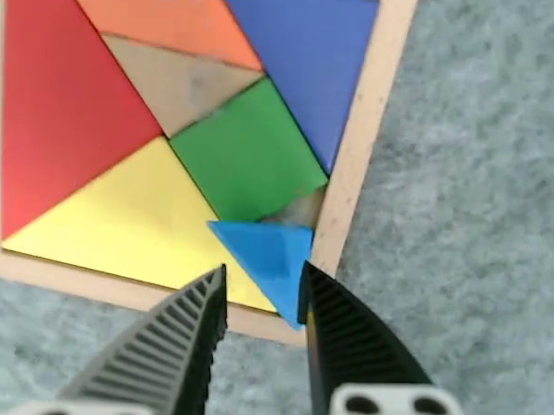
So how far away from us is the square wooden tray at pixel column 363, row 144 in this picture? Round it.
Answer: 13 cm
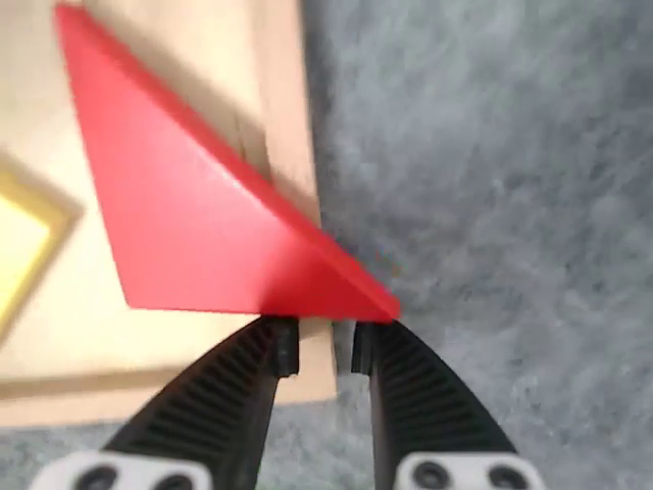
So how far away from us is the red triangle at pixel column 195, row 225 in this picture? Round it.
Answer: 11 cm
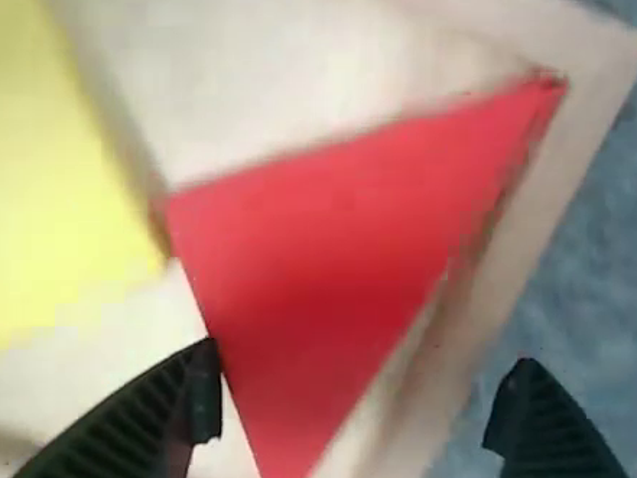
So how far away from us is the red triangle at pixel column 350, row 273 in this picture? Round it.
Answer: 12 cm
